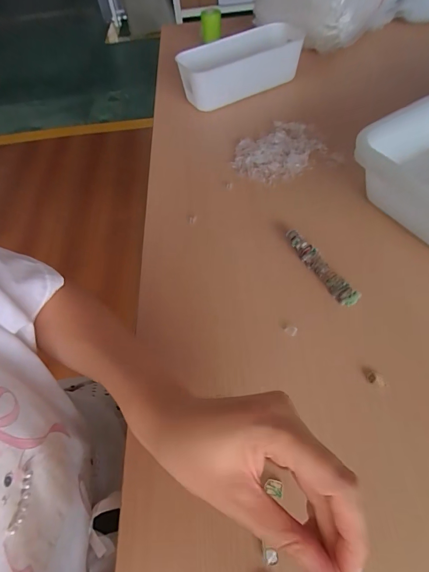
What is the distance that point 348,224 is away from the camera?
0.400 meters

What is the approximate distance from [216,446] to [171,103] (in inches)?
23.83

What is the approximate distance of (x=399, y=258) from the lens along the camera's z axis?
366mm

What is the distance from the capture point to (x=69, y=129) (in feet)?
6.250

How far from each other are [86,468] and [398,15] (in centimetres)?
98.1

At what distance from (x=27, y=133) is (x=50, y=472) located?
2.203m

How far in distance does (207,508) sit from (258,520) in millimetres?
109

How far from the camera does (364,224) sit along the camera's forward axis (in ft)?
1.302

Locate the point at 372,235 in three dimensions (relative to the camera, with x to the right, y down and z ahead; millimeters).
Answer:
(188, -59, 387)

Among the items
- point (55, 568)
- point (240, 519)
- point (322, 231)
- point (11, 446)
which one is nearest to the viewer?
point (240, 519)

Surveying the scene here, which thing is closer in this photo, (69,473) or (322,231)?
(69,473)

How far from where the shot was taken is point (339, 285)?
34.2cm

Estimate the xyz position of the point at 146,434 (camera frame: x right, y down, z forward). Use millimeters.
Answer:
(-43, 94, 207)

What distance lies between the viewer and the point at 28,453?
219 mm

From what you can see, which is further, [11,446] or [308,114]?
[308,114]

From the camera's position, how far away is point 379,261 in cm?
36.9

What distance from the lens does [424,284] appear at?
0.343 metres

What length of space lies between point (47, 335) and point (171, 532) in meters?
0.189

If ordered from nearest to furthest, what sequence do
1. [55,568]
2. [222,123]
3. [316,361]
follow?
1. [55,568]
2. [316,361]
3. [222,123]

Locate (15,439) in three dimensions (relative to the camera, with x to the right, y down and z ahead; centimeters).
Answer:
(-12.8, 9.9, 21.0)

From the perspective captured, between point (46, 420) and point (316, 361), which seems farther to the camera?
point (316, 361)

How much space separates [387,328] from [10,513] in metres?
0.339

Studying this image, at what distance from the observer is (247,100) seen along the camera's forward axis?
57.8 cm
